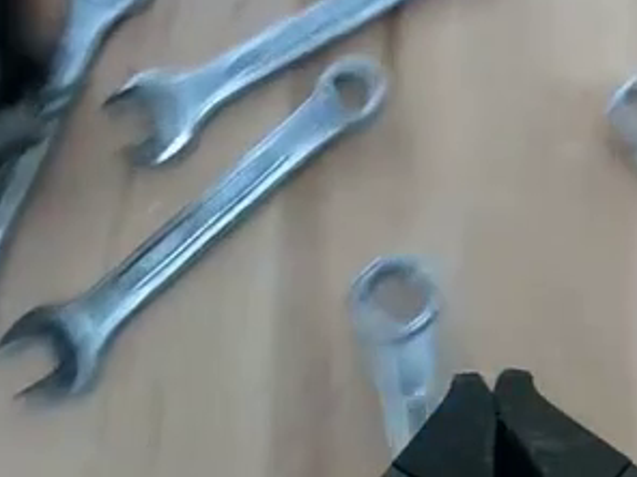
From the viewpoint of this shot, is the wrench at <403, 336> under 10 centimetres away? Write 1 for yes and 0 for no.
0
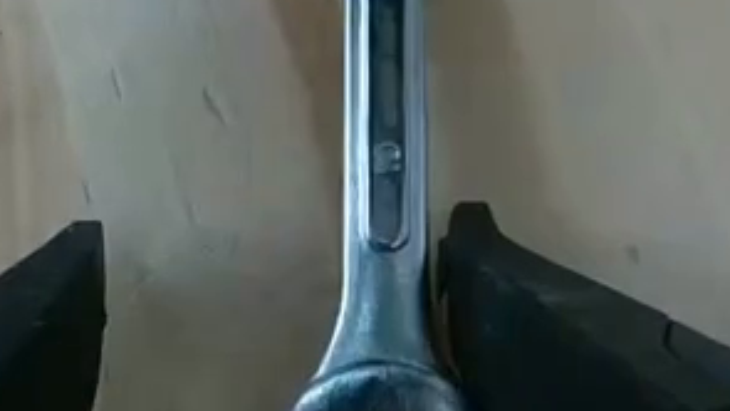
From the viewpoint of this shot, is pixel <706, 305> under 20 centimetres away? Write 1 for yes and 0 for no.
1
